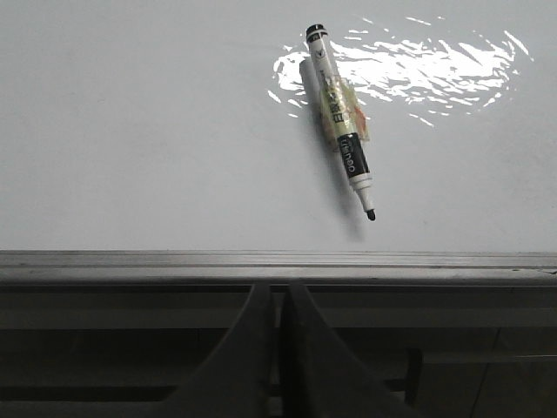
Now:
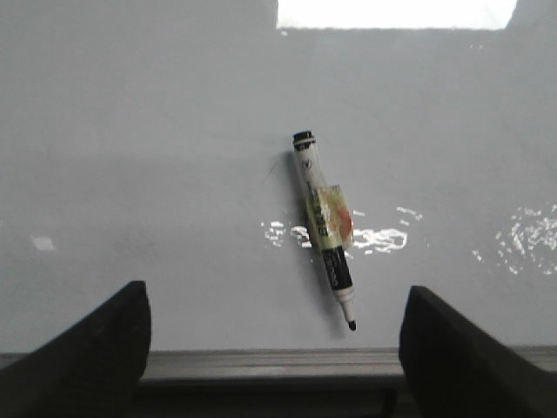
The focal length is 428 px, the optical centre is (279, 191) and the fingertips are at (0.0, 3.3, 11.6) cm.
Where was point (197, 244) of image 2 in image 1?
[210, 143]
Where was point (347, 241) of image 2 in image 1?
[361, 134]
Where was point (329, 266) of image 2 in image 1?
[345, 152]
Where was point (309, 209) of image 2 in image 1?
[323, 97]
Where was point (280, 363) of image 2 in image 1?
[293, 264]
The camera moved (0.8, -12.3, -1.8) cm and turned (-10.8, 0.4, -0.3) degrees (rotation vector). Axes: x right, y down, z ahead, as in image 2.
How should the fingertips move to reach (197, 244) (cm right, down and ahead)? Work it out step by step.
Match in image 1: (210, 143)
Lens distortion: small
With the camera's turn undone = (210, 143) rotated by (10.8, -0.4, 0.3) degrees = (205, 58)
Shift in y = 58 − 244 = -186 px
Pixels from centre = 58 − 191 = -133 px
Depth = (focal length × move down − pixels from centre × move ahead) ÷ shift = (428 × (-12.3) − (-133) × (-1.8)) ÷ (-186) = (-5264.4 − 239.4) ÷ (-186) = -5503.8 ÷ (-186) = 29.6 cm
Right of the camera = (x − centre x) × depth ÷ focal length = (197 − 279) × 29.6 ÷ 428 = -5.7 cm
Down from the camera = (y − centre y) × depth ÷ focal length = (244 − 191) × 29.6 ÷ 428 = 3.7 cm
From the fingertips = (right, down, depth) − fingertips = (-5.7, 3.7, 29.6) − (0.0, 3.3, 11.6) = (-5.7, 0.4, 18.0) cm
Is that point where the fingertips would close? no
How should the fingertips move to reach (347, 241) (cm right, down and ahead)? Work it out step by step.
Match in image 1: (361, 134)
Lens distortion: small
With the camera's turn undone = (361, 134) rotated by (10.8, -0.4, 0.3) degrees = (362, 49)
Shift in y = 49 − 241 = -192 px
Pixels from centre = 49 − 191 = -142 px
Depth = (focal length × move down − pixels from centre × move ahead) ÷ shift = (428 × (-12.3) − (-142) × (-1.8)) ÷ (-192) = (-5264.4 − 255.6) ÷ (-192) = -5520 ÷ (-192) = 28.8 cm
Right of the camera = (x − centre x) × depth ÷ focal length = (347 − 279) × 28.8 ÷ 428 = 4.6 cm
Down from the camera = (y − centre y) × depth ÷ focal length = (241 − 191) × 28.8 ÷ 428 = 3.4 cm
From the fingertips = (right, down, depth) − fingertips = (4.6, 3.4, 28.8) − (0.0, 3.3, 11.6) = (4.6, 0.1, 17.2) cm
Is that point where the fingertips would close? no
